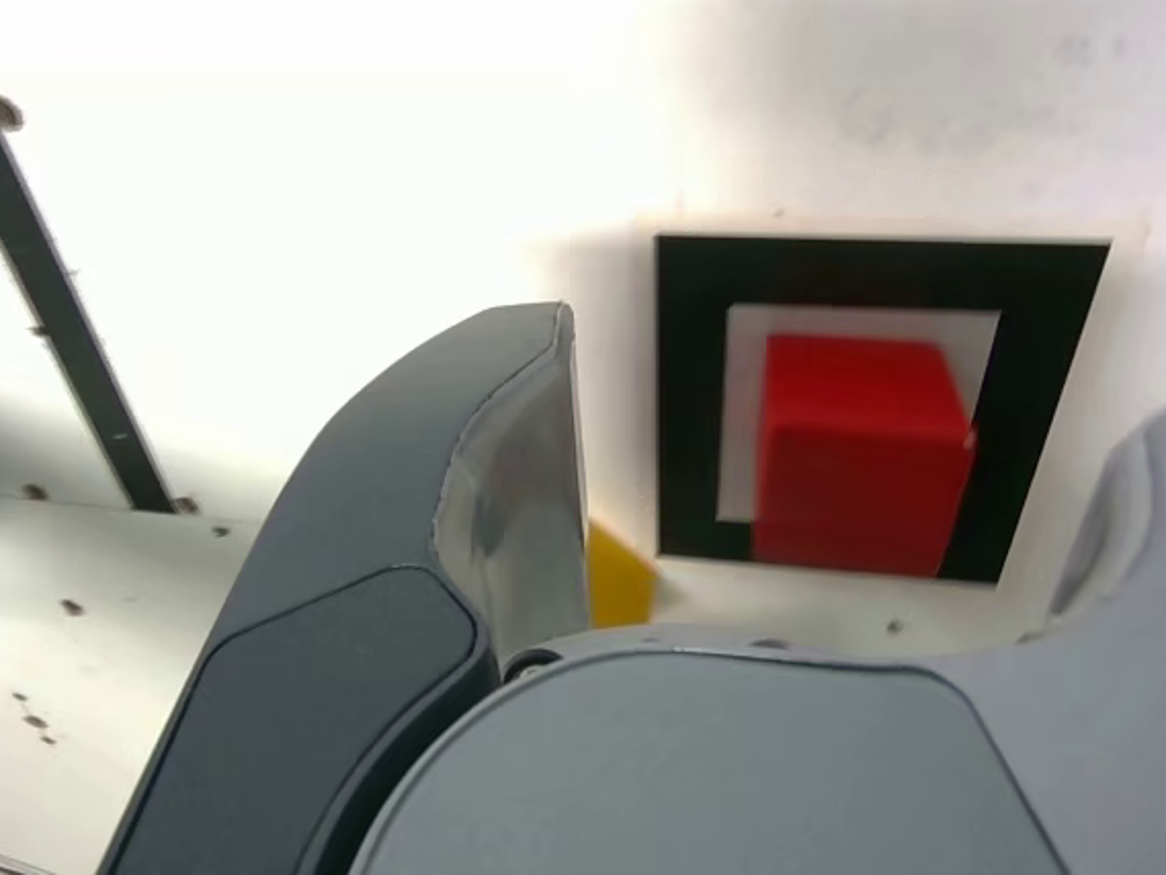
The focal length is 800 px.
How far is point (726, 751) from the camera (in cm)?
5.4
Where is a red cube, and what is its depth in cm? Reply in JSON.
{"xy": [867, 443], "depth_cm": 16.5}
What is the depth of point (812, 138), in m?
0.17
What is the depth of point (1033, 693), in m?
0.06
